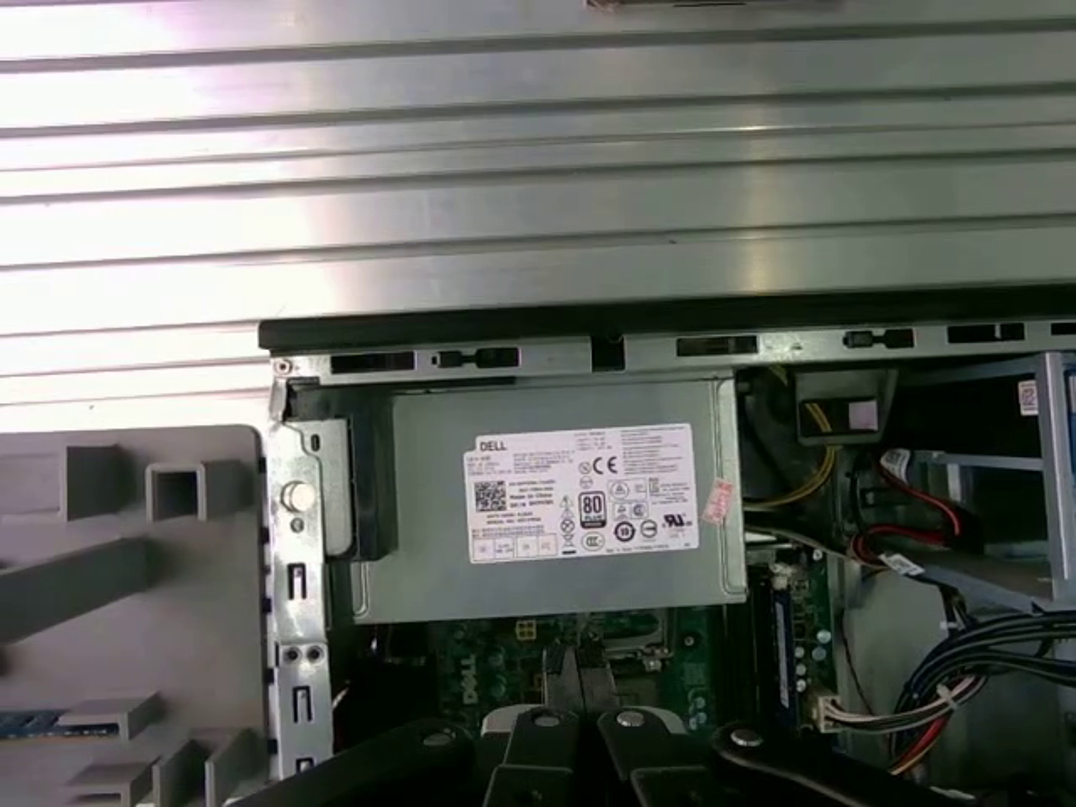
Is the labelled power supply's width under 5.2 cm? No.
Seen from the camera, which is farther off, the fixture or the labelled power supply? The fixture.
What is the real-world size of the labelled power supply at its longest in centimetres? 13.0 cm.
